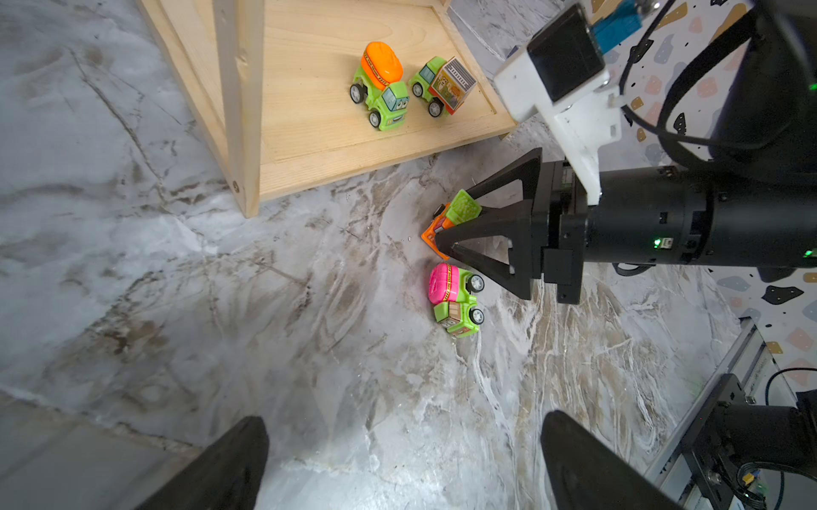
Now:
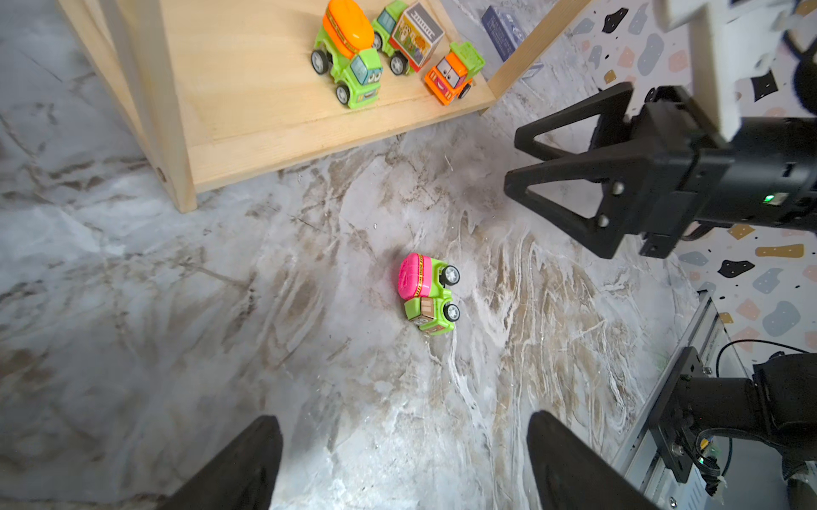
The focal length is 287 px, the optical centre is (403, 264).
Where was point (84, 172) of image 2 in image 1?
[192, 191]
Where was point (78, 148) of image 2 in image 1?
[189, 173]
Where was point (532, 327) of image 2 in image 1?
[555, 338]
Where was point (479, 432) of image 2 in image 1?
[502, 432]
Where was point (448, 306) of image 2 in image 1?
[474, 310]
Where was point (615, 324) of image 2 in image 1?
[643, 344]
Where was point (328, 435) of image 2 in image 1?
[367, 416]
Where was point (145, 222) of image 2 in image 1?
[232, 229]
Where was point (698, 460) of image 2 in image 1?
[742, 495]
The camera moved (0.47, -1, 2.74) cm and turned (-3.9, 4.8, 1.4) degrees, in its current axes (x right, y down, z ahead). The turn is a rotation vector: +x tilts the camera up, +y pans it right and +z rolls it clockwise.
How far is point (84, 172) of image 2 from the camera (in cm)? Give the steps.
Match in image 1: (192, 191)
Lens distortion: small
With the camera's turn undone = (192, 191) rotated by (3.9, -4.8, -1.4) degrees = (145, 170)
Shift in x = 145 − 84 = 61 px
Pixels from centre = 145 − 403 = -258 px
Depth = (focal length × move right − pixels from centre × move ahead) / shift = (287 × 0.47 − (-258) × 2.74) / 61 = (134.89 − (-706.92)) / 61 = 841.81 / 61 = 13.8 cm
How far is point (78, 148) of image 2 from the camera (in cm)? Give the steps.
Match in image 1: (189, 173)
Lens distortion: small
With the camera's turn undone = (189, 173) rotated by (3.9, -4.8, -1.4) degrees = (140, 150)
Shift in x = 140 − 78 = 62 px
Pixels from centre = 140 − 403 = -263 px
Depth = (focal length × move right − pixels from centre × move ahead) / shift = (287 × 0.47 − (-263) × 2.74) / 62 = (134.89 − (-720.62)) / 62 = 855.51 / 62 = 13.8 cm
